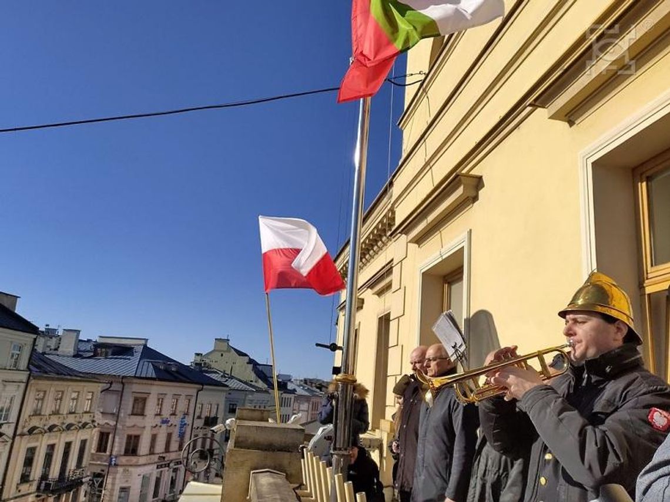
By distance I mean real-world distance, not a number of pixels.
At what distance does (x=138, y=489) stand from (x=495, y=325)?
137 ft

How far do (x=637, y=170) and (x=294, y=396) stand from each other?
69.5 metres

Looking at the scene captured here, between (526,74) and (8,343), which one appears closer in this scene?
(526,74)

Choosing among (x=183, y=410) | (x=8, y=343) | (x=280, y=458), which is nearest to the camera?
(x=280, y=458)

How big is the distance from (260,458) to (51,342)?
49714 mm

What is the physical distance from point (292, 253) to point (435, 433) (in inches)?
159

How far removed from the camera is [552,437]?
6.07 feet

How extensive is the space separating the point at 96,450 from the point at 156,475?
5478 millimetres

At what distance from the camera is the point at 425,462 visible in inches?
134

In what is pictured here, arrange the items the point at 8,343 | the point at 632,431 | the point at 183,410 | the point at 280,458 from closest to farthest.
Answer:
the point at 632,431
the point at 280,458
the point at 8,343
the point at 183,410

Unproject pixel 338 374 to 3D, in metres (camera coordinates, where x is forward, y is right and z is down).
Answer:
(3.40, 0.02, 0.85)

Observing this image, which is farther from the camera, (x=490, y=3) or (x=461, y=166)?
(x=461, y=166)

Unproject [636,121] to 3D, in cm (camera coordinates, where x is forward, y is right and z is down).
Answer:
(303, 183, -79)

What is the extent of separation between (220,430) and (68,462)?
107 ft

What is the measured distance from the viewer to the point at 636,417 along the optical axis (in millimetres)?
1781

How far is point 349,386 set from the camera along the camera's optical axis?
3.31 meters

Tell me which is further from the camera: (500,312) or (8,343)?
(8,343)

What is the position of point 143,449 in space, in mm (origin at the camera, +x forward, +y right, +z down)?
(38969, -14976, 15551)

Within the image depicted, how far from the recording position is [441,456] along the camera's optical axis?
10.9 ft

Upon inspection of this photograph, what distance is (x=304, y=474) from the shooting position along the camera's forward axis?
4.82 metres

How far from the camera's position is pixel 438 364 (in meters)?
3.72

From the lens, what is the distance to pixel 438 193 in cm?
582

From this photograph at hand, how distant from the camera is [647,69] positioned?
306 centimetres
